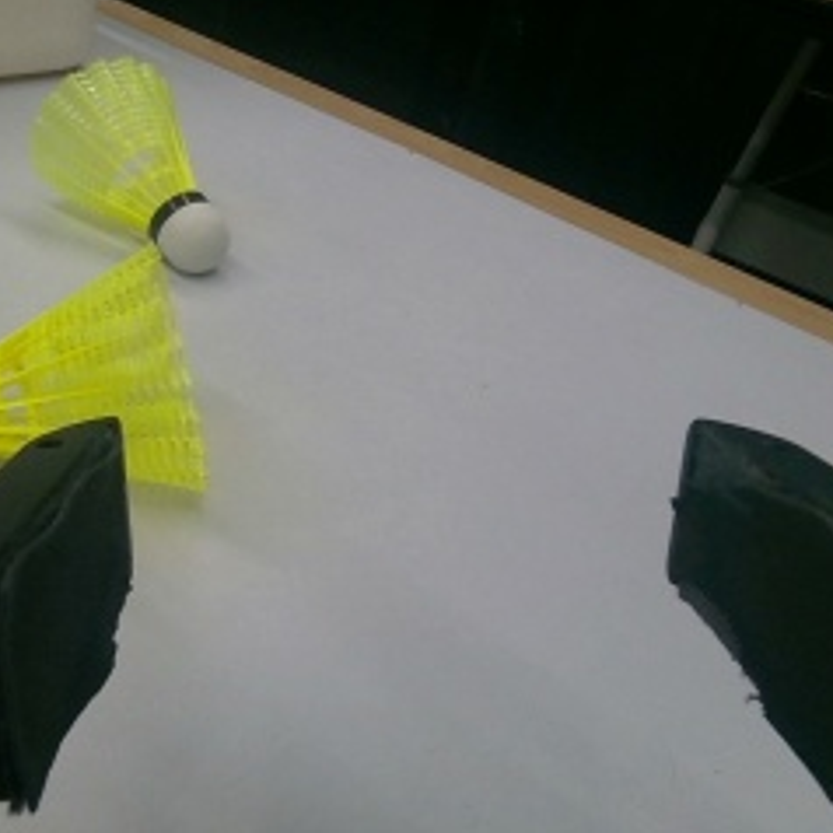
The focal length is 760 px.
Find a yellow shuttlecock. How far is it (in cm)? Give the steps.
Position in the image: (110, 159)
Edge pixels: (73, 200), (186, 153)
Span in pixels = √((186 − 73)² + (200 − 153)²) = 122 px
True span ≈ 4.9 cm
Distance from the camera = focal length × true span / span in pixels = 760 × 4.9 / 122 = 30.5 cm
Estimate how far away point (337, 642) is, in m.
0.179
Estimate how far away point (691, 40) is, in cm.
140.8
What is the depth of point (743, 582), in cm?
8.2
